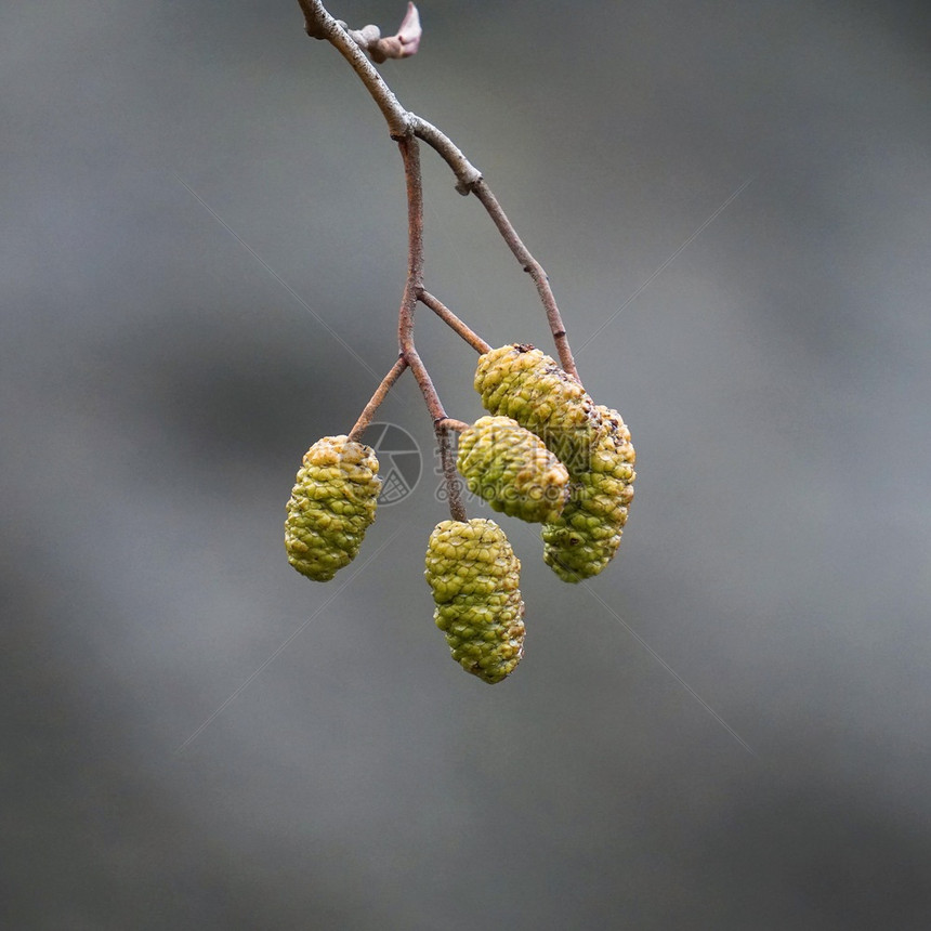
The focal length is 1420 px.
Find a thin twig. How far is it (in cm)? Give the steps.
Pixel: (530, 271)
Edges: (481, 180), (578, 375)
Apparent span = √((578 - 481)² + (375 - 180)²) = 218 px
True span ≈ 2.2 cm
Depth = focal length · true span / apparent span = 1420 · 2.2 / 218 = 14.3 cm
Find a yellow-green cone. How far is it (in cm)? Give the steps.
Pixel: (594, 505)
Edges: (568, 580), (623, 420)
Apparent span = √((623 - 568)² + (580 - 420)²) = 169 px
True span ≈ 1.7 cm
Depth = focal length · true span / apparent span = 1420 · 1.7 / 169 = 14.3 cm
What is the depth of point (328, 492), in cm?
14.6
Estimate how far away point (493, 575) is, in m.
0.144
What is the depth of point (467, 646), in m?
0.144
